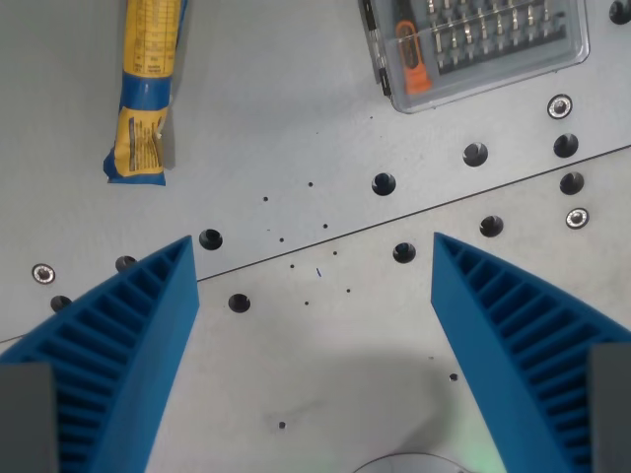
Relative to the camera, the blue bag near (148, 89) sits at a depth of 38.7cm.
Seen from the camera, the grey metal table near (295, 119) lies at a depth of 43.1cm.
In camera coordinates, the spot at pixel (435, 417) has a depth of 55.3cm.
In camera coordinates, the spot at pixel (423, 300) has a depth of 49.9cm.
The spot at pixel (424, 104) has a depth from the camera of 40.8cm.
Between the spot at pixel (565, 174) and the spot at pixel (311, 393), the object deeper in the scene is the spot at pixel (311, 393).
